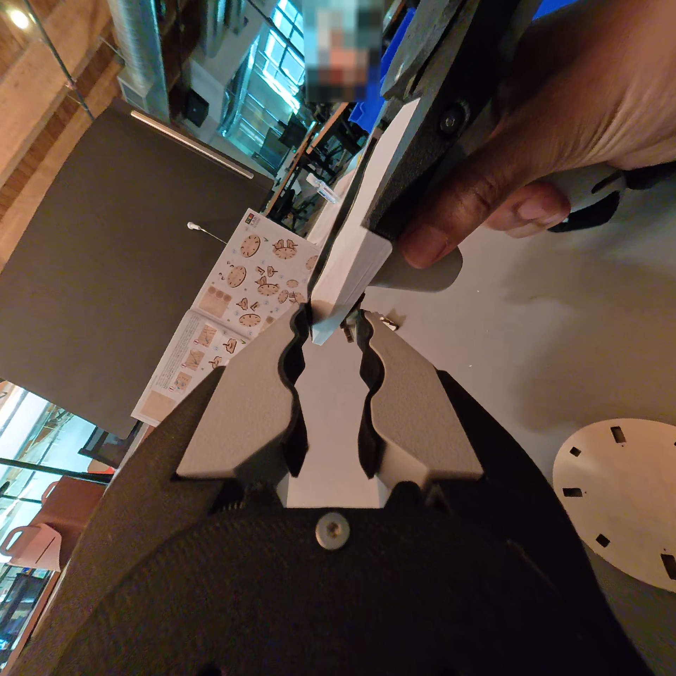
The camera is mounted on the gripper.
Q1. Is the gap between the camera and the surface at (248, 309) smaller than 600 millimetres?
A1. Yes

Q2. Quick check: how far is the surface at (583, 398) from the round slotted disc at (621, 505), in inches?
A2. 1.7 inches

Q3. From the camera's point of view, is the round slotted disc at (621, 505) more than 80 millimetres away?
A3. Yes

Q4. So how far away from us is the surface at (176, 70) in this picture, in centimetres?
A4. 479.3 centimetres

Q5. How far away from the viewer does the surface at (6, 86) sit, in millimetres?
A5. 2913 millimetres

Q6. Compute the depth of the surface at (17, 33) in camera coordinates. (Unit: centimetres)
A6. 279.8 centimetres

